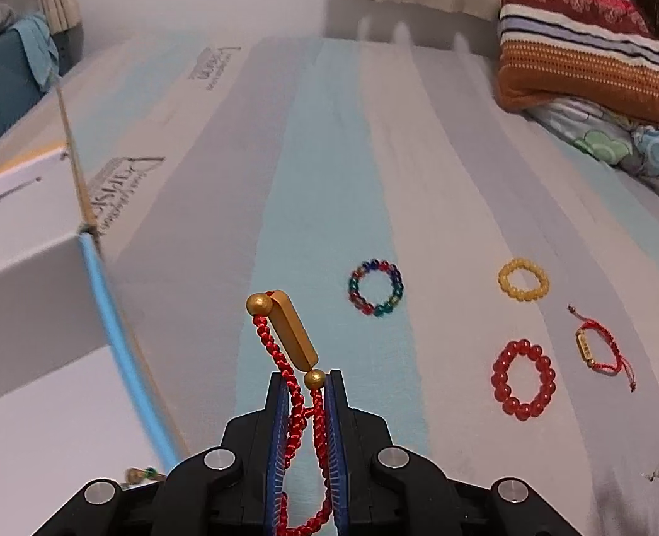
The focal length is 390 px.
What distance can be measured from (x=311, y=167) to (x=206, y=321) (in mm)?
296

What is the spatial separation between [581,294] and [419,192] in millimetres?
253

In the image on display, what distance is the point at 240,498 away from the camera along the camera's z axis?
65mm

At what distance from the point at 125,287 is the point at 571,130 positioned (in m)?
0.956

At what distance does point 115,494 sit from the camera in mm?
57

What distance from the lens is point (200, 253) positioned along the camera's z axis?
0.392 metres

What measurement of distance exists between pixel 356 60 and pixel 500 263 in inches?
29.59

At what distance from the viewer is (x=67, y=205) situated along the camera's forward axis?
1.290ft

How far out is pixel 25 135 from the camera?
600mm

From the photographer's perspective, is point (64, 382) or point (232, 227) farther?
point (232, 227)

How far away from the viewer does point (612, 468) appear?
24.3cm

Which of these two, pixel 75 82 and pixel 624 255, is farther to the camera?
pixel 75 82

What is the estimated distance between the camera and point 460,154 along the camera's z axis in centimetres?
62.3

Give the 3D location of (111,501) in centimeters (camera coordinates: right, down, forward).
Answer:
(-4.1, 4.4, 5.5)

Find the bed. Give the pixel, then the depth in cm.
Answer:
[433,163], 58.3 cm

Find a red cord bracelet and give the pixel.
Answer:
(302, 416)

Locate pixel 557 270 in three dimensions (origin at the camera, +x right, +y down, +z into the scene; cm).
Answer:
(28.3, -0.2, 41.9)

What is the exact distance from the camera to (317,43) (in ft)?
3.277

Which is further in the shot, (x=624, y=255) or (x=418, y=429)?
(x=624, y=255)
